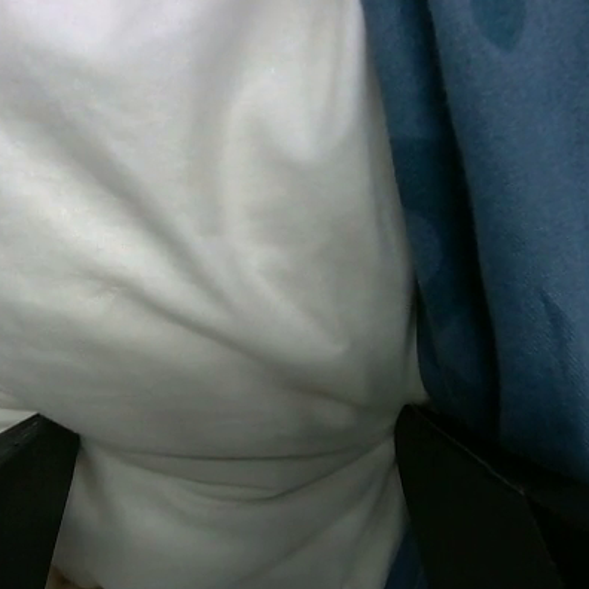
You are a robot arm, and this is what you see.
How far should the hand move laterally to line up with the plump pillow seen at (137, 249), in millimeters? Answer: left 15mm
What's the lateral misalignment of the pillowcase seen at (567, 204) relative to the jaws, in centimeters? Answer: right 5.1cm
